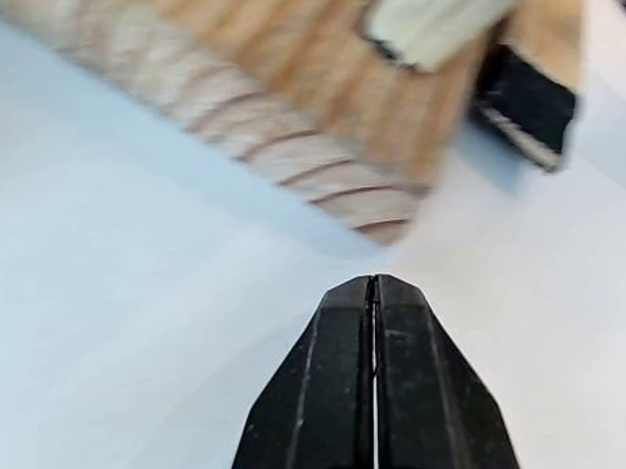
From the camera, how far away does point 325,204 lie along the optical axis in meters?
0.12

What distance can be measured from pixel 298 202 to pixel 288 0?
2.08 inches

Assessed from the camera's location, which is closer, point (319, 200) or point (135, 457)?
point (135, 457)

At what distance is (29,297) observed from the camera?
0.298 ft

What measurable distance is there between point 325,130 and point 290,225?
27 millimetres

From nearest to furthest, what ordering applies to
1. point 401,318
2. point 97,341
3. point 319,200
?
point 401,318 → point 97,341 → point 319,200

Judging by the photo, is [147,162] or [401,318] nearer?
[401,318]

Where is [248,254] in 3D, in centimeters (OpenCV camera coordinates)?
(-1.6, 0.5, 10.6)

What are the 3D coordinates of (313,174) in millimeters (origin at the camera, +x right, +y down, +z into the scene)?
(0, -16, 113)

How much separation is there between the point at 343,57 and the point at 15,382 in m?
0.11

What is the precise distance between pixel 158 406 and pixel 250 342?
0.02 metres

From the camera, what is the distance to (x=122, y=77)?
110mm

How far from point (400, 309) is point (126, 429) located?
2.40 inches

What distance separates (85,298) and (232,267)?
0.03 metres

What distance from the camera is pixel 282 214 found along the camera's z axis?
11.3cm

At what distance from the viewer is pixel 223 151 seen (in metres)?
0.12

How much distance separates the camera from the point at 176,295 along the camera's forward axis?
9.8 cm

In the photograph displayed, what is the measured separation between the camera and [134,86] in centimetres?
11.1

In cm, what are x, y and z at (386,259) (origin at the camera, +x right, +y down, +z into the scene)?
(2.1, 0.7, 11.7)

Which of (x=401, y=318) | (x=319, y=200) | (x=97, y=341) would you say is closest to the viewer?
(x=401, y=318)

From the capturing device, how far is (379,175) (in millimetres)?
109

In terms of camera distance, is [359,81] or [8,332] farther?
[359,81]

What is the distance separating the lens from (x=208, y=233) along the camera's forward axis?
10.6cm
